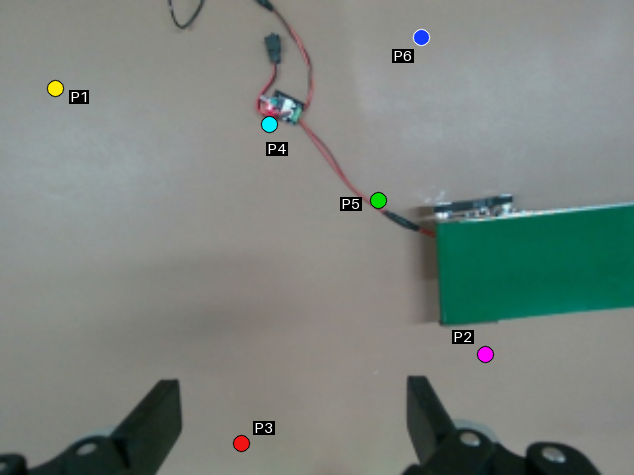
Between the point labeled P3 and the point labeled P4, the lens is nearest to the point labeled P4.
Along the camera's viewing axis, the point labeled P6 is 552 mm out.
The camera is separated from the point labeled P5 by 595 mm.
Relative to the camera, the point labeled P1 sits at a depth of 576 mm.
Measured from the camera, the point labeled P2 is 634 mm away.
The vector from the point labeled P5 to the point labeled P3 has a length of 486 mm.
